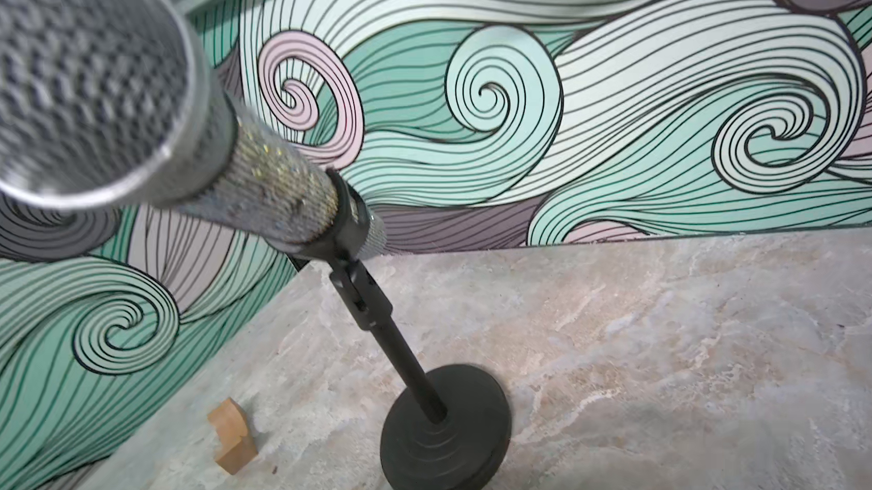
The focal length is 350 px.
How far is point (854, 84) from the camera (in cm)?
28.3
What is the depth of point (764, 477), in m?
0.197
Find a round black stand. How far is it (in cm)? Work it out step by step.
Location: (442, 459)
Opposite edges: (387, 481), (504, 394)
Size in pixels = sqrt((504 - 387)^2 + (481 - 394)^2) = 146 px
Actual size: about 10.3 cm
Depth = focal length * actual size / size in pixels = 350 * 10.3 / 146 = 24.7 cm
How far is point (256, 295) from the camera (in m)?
0.529
